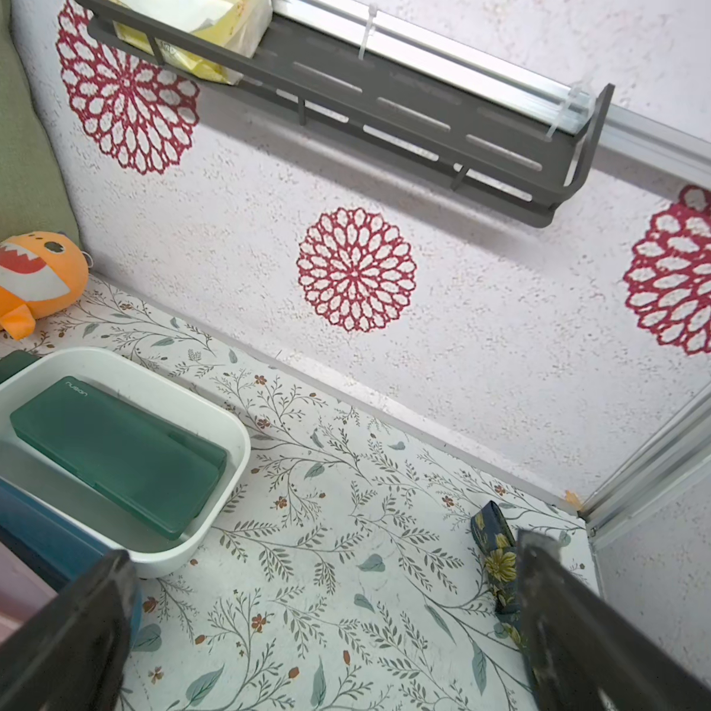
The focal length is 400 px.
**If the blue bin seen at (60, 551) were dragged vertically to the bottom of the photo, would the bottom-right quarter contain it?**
no

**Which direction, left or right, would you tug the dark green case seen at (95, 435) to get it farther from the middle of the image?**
left

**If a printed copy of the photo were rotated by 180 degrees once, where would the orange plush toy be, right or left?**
right

